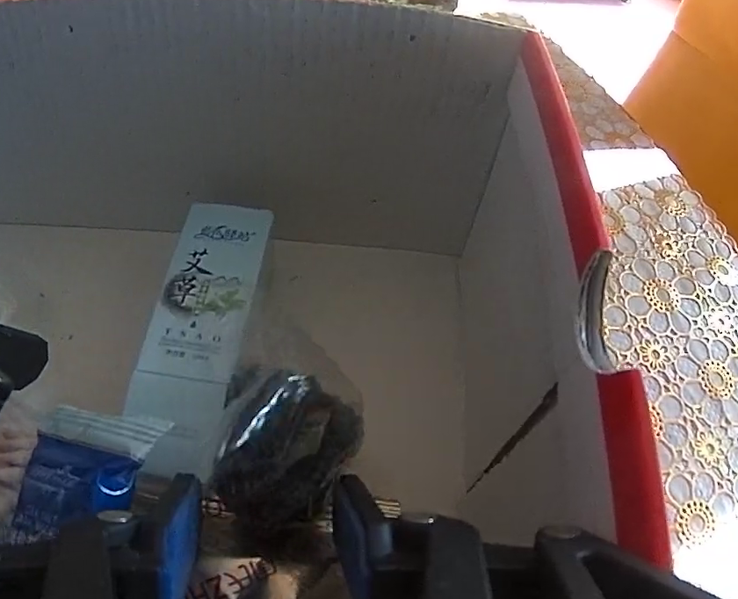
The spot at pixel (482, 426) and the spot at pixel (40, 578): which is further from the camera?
The spot at pixel (482, 426).
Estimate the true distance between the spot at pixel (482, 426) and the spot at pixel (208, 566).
9.5 cm.
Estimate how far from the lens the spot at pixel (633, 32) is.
160.1 cm.
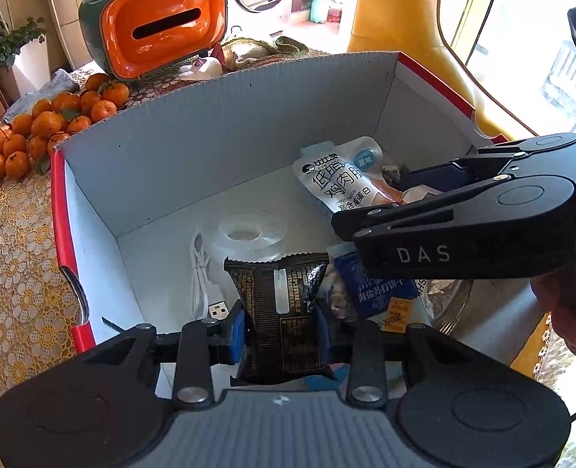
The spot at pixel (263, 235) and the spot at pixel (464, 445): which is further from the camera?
The spot at pixel (263, 235).
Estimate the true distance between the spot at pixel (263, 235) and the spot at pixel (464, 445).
20.3 cm.
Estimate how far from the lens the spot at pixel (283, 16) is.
154.1 cm.
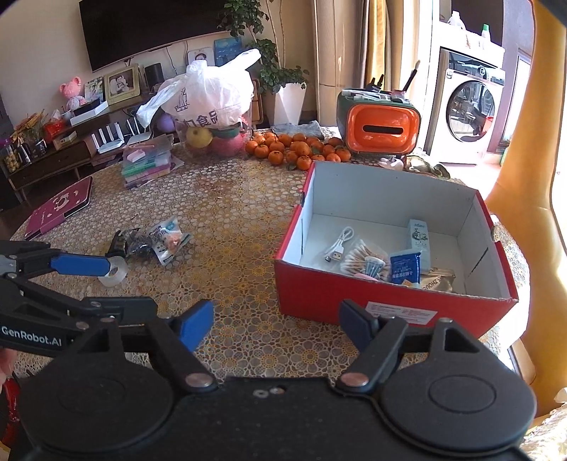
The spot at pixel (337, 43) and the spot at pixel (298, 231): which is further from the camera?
The spot at pixel (337, 43).
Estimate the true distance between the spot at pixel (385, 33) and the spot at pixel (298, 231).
147.5 cm.
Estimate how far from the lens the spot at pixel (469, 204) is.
34.5 cm.
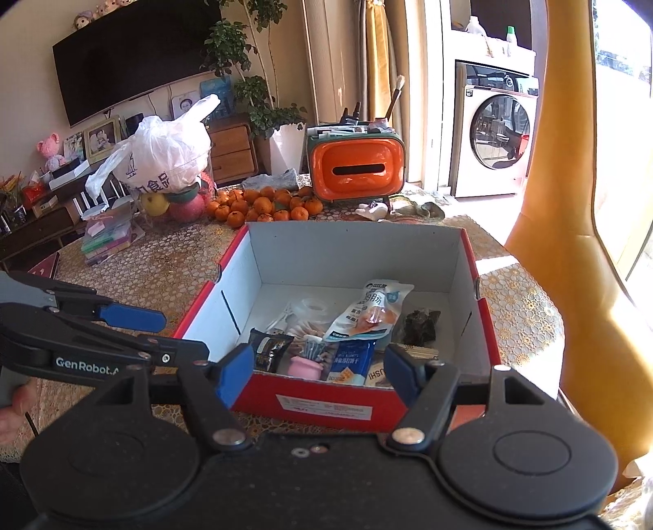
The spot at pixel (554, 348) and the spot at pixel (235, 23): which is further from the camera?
The spot at pixel (235, 23).
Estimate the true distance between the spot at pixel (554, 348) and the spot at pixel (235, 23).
193.1 cm.
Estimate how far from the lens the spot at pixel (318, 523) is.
3.6 cm.
